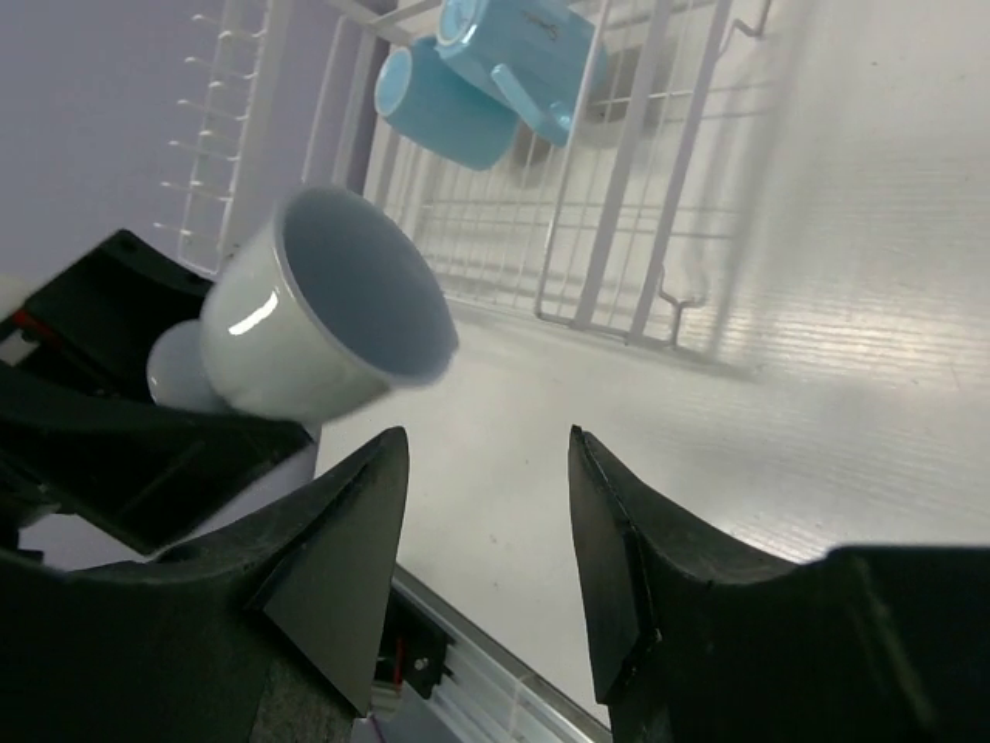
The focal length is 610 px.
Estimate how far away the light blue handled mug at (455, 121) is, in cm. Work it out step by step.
True span ≈ 12.4 cm
Edge pixels: (387, 58), (498, 161)
Span in pixels = √((498 − 387)² + (161 − 58)²) = 151 px
Depth = focal length × true span ÷ span in pixels = 610 × 12.4 ÷ 151 = 50.1 cm
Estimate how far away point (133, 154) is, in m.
0.692
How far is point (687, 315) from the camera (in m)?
0.433
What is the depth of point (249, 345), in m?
0.209
